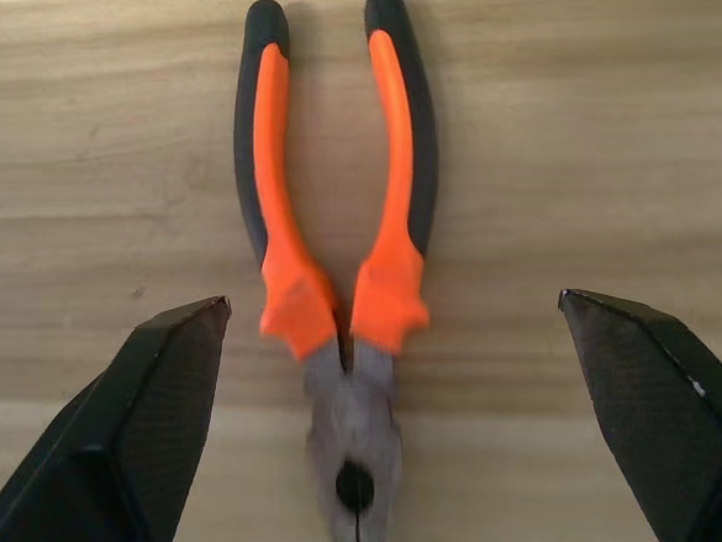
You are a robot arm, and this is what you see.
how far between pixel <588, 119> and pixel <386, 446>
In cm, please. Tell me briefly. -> About 10.5 cm, straight-line.
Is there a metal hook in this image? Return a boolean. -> False
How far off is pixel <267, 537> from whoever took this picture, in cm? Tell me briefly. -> It's roughly 13.1 cm from the lens.
